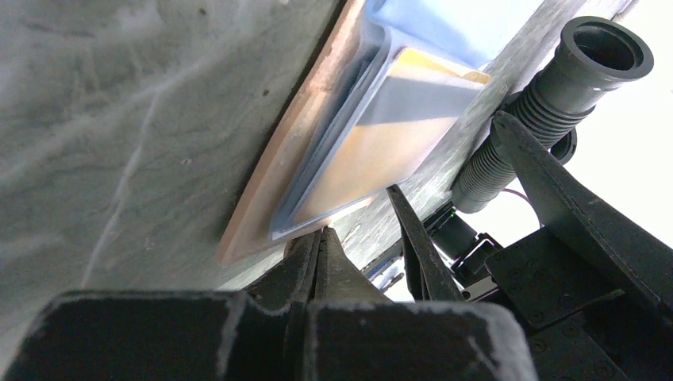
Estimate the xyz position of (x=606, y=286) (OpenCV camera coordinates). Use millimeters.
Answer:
(121, 42, 151)

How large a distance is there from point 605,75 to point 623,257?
0.417 feet

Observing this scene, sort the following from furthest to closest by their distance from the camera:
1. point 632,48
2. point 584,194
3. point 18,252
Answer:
point 632,48 > point 584,194 > point 18,252

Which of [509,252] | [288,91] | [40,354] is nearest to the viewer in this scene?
[40,354]

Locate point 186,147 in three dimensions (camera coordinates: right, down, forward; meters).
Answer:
(-0.028, -0.009, 0.064)

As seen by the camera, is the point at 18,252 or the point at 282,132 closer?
the point at 18,252

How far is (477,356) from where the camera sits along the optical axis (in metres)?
0.030

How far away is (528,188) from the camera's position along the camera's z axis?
16.7cm

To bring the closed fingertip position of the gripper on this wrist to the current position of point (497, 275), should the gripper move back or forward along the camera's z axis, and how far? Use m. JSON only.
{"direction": "forward", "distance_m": 0.036}

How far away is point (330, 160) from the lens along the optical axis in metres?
0.093

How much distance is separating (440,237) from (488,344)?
1.815 ft

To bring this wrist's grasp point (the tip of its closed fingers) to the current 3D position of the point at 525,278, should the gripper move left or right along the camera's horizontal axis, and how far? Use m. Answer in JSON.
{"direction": "right", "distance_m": 0.104}

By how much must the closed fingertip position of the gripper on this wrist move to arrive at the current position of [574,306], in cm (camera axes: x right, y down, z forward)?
(11.3, 3.4, 0.3)

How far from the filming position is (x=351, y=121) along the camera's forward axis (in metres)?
0.086

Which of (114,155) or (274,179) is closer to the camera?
(114,155)

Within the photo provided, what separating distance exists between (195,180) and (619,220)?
152 millimetres

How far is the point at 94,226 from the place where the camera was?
61mm

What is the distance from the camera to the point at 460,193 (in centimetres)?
40.6

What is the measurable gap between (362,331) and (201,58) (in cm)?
4.6

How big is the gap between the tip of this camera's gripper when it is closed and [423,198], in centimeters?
20.4

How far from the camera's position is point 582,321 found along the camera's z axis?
14.9 centimetres

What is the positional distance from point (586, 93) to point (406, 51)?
0.204 m

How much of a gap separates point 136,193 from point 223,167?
0.019 m

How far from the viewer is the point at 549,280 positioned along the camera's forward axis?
167 mm

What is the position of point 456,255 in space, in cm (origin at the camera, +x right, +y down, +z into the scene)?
(19.5, 10.2, 55.0)

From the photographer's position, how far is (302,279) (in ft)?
0.289

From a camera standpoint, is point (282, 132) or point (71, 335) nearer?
point (71, 335)
